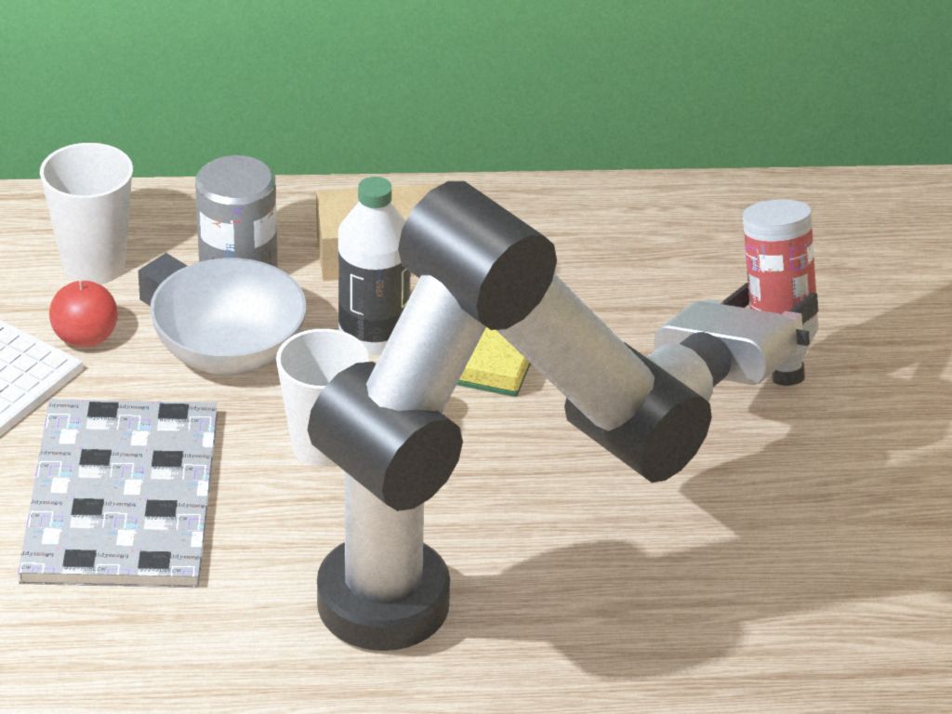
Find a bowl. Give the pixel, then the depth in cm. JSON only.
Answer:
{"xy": [228, 314], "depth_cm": 254.2}

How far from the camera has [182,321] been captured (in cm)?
252.3

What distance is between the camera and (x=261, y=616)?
225.8cm

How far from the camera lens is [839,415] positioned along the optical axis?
8.104ft

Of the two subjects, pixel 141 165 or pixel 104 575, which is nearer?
pixel 104 575

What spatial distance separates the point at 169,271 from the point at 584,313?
0.52 meters

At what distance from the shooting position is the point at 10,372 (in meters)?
2.46

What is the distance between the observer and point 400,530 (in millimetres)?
2176

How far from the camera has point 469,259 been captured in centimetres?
206.4

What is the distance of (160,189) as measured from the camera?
2.70m

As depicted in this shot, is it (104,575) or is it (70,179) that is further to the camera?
(70,179)

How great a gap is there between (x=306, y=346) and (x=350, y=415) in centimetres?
27.6

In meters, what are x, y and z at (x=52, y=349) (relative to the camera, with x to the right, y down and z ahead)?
(-0.383, -0.007, 2.487)

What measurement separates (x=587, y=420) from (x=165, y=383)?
1.399ft

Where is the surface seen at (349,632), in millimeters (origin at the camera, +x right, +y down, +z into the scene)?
(-103, 223, 2224)

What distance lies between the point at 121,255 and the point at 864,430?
70.8cm

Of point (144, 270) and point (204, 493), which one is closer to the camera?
point (204, 493)

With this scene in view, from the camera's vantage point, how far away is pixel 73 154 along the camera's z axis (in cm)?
256.2

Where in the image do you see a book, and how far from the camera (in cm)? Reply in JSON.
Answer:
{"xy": [120, 494], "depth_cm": 234.5}
